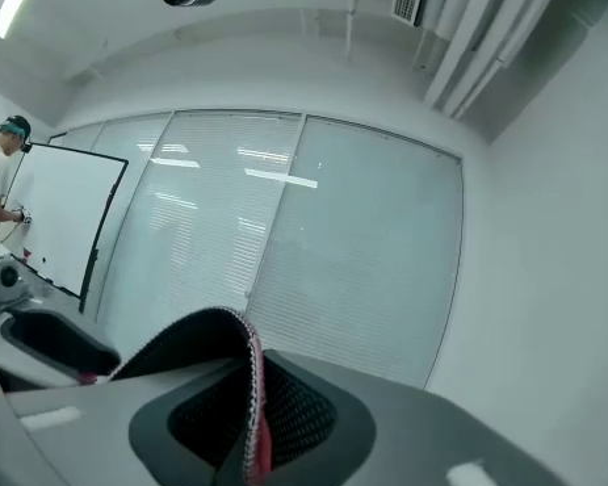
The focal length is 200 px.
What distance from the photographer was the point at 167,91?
1375 mm

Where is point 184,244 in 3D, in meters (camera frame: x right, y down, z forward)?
(-0.713, 0.005, 1.047)

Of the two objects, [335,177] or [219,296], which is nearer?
[219,296]

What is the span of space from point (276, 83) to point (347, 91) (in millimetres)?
544

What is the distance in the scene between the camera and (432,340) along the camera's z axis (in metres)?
0.938

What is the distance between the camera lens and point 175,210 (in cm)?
109.7

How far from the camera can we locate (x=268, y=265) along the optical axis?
1.021 meters

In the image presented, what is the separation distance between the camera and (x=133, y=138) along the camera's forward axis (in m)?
1.266

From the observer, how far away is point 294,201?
1.104 meters

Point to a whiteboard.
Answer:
(68, 229)

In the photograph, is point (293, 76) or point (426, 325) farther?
point (293, 76)

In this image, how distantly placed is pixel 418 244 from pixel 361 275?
0.367 meters

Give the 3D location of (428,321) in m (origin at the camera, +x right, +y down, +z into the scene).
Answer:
(0.679, 0.400, 0.962)

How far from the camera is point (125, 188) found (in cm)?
114.4

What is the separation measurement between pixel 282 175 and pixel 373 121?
734mm

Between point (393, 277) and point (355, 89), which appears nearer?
point (393, 277)

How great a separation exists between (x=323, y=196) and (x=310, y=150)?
12.72 inches

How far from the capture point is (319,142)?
3.918 feet
